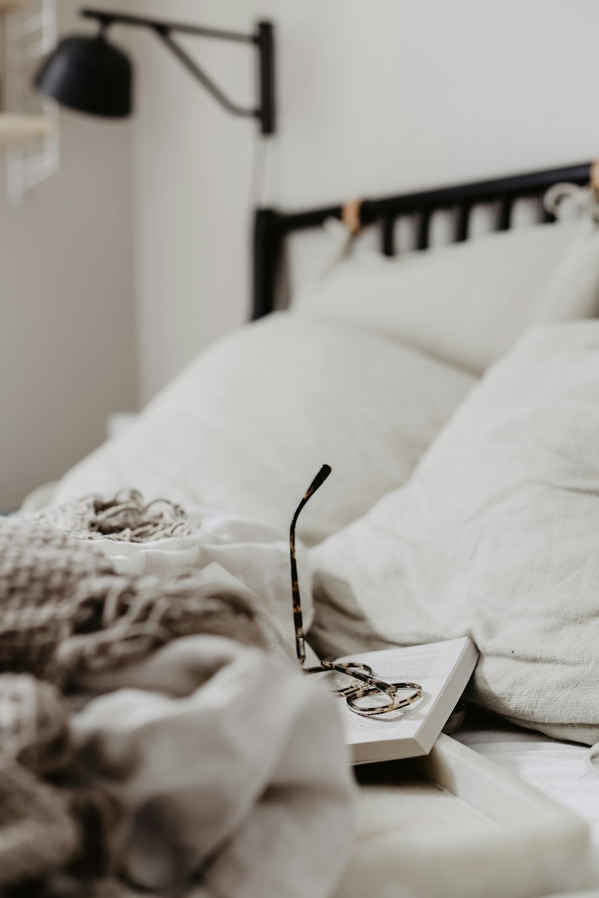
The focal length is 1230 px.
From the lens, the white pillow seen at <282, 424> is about 4.6 feet away.
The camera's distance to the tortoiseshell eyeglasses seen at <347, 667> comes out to 3.3 feet.
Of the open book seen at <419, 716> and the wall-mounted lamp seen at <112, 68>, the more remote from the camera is the wall-mounted lamp.
